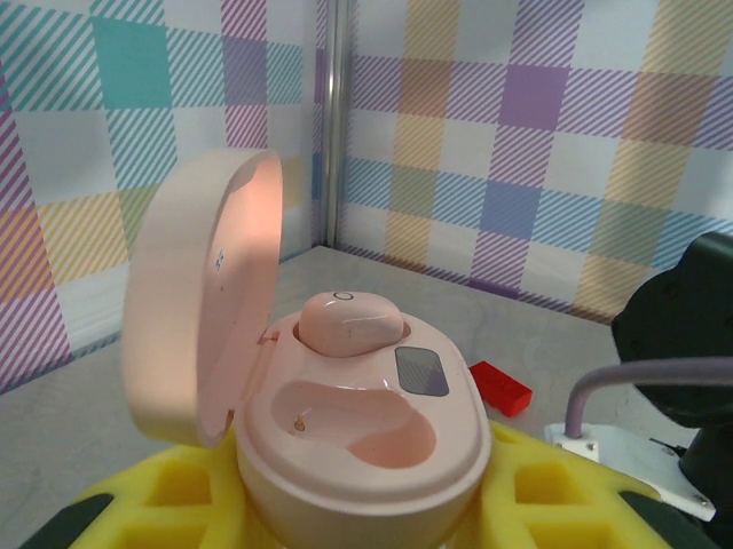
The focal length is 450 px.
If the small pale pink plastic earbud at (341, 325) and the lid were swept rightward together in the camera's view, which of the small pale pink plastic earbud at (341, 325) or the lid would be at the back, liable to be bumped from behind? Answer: The lid
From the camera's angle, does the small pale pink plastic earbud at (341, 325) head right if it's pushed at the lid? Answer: No
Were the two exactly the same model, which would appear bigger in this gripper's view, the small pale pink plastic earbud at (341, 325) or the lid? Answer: The lid
